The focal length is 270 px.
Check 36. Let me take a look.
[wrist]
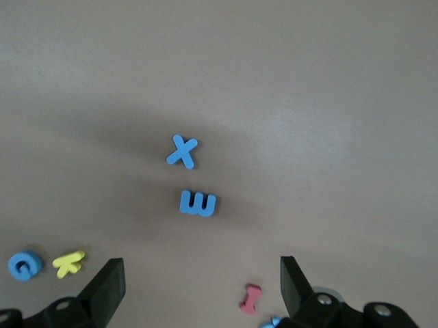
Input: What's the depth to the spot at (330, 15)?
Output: 26.5cm.
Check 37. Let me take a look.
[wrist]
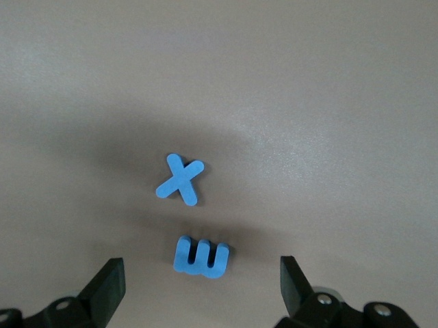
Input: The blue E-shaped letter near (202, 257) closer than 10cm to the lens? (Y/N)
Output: N.
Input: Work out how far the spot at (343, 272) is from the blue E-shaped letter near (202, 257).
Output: 10.5cm.
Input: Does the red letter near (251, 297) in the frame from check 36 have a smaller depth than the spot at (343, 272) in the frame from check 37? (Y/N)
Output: N.
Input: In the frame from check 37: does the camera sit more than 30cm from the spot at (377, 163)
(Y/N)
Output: N.
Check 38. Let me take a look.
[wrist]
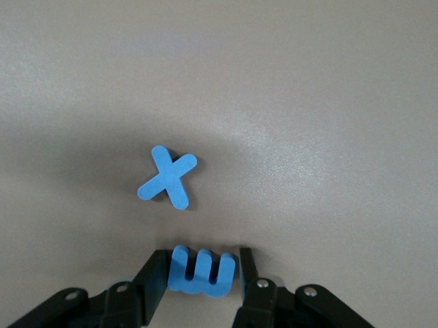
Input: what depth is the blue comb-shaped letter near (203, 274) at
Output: 14.8cm.
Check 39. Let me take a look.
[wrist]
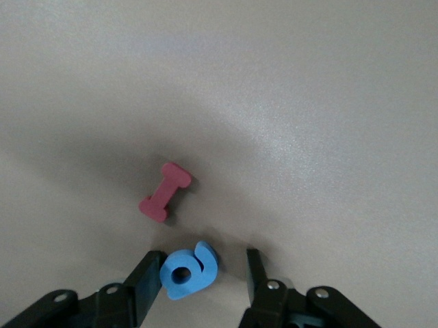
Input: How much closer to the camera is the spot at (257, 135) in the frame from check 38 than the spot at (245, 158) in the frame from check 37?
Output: 3.2cm.
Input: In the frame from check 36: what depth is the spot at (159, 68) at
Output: 27.5cm.
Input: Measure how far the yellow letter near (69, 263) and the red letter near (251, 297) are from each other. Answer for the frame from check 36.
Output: 20.6cm.
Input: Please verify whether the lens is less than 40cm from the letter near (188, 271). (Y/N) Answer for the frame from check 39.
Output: Y.
